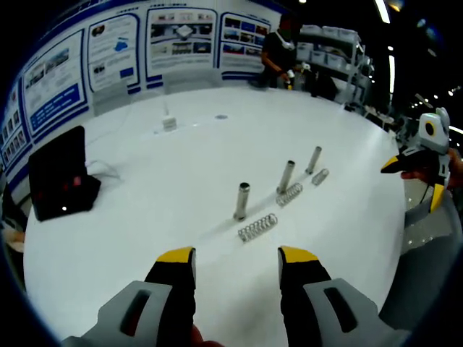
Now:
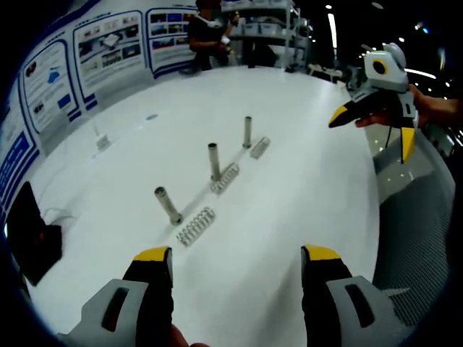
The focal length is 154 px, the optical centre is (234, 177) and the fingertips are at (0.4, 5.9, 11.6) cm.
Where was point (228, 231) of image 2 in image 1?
[284, 239]
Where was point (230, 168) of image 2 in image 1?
[294, 187]
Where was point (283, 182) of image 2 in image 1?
[334, 211]
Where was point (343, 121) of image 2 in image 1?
[392, 169]
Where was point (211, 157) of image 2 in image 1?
[286, 172]
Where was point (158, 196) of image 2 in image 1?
[241, 190]
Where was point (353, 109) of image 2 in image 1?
[402, 161]
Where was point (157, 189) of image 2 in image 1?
[242, 184]
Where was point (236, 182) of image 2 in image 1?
[297, 200]
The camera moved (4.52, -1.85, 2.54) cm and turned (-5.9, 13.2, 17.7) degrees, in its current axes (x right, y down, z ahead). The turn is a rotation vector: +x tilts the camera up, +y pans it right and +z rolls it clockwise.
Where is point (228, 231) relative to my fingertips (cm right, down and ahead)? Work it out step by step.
Match in image 1: (284, 239)
Lens distortion: too large to triangulate
Estimated depth: about 16.6 cm
Right of the camera: about -0.6 cm
Down from the camera: about 6.1 cm
Offset = (right, down, depth) - fingertips = (-0.6, 6.1, 16.6) - (0.4, 5.9, 11.6) = (-1.0, 0.2, 5.0) cm
Between the fingers? no
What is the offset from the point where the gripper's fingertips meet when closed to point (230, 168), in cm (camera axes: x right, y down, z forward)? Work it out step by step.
Match in image 1: (294, 187)
Lens distortion: too large to triangulate
Estimated depth: about 22.5 cm
Right of the camera = (x - centre x) * depth / focal length = (230 - 234) * 22.5 / 154 = -0.6 cm
Down from the camera = (y - centre y) * depth / focal length = (168 - 177) * 22.5 / 154 = -1.3 cm
Offset = (right, down, depth) - fingertips = (-0.6, -1.3, 22.5) - (0.4, 5.9, 11.6) = (-1.0, -7.2, 10.9) cm
Between the fingers? no
